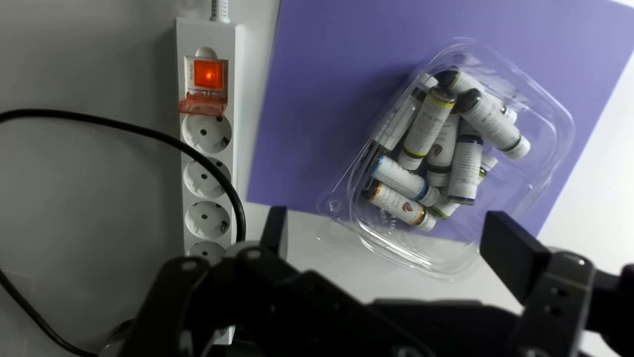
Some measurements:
Of the spot at column 581, row 317 and the spot at column 329, row 69, the camera is closer to the spot at column 581, row 317.
Going straight from the spot at column 280, row 144 to the spot at column 72, row 123 covers 19 centimeters.
In this photo, of the spot at column 445, row 276 and the spot at column 280, row 144, the one closer to the camera is the spot at column 280, row 144.
